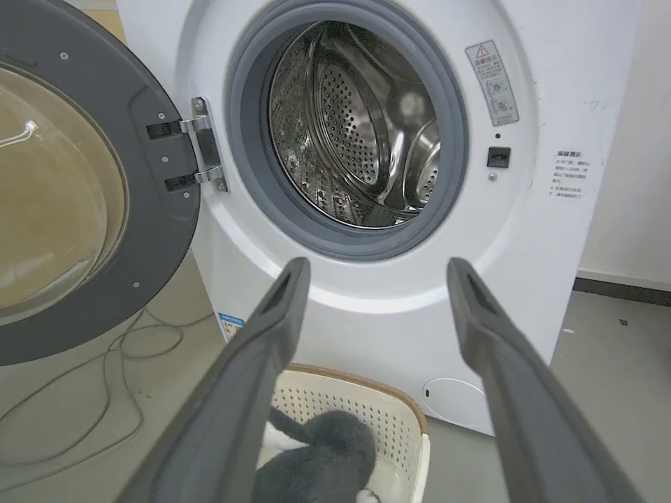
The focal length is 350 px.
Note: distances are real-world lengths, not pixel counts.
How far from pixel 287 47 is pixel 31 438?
848 mm

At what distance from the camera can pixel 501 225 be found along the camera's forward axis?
1.248 feet

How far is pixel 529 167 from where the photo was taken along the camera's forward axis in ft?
1.092

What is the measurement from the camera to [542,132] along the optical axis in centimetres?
30.3

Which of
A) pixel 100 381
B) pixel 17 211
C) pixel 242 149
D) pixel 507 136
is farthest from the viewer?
pixel 100 381

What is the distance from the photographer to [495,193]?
37.0 cm

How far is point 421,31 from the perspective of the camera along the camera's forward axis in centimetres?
33.1

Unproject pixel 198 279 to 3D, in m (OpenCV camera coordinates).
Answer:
(-0.428, 0.089, 1.130)

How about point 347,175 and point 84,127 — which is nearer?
point 84,127

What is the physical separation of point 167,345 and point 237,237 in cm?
45.9

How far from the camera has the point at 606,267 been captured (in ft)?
2.553

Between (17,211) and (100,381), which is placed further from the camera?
(100,381)

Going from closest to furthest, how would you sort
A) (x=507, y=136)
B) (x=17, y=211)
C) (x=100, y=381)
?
(x=507, y=136) < (x=17, y=211) < (x=100, y=381)

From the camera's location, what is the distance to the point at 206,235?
618 millimetres

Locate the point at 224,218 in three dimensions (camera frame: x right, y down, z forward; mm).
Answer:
(-181, -55, 588)

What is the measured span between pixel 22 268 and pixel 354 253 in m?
0.413

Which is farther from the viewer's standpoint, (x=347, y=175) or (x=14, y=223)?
(x=347, y=175)

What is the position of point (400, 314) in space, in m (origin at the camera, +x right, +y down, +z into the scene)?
(0.095, 0.092, 0.495)

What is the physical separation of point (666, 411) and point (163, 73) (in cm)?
99.5

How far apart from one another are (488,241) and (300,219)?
29.1cm

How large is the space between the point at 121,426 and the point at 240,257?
16.64 inches

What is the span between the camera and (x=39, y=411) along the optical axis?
0.749 metres

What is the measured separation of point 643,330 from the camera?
0.708 m
